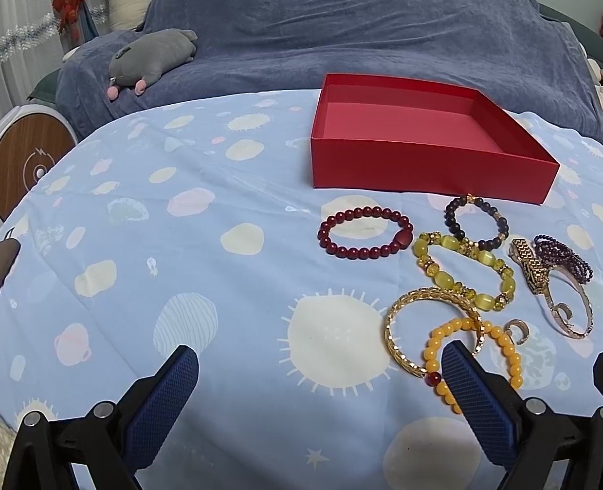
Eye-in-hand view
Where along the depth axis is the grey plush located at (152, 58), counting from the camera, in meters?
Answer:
0.877 metres.
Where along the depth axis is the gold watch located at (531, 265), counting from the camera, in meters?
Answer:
0.174 metres.
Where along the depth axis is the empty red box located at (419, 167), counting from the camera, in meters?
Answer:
0.233 metres.
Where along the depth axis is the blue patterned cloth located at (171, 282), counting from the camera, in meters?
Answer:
0.198 metres.
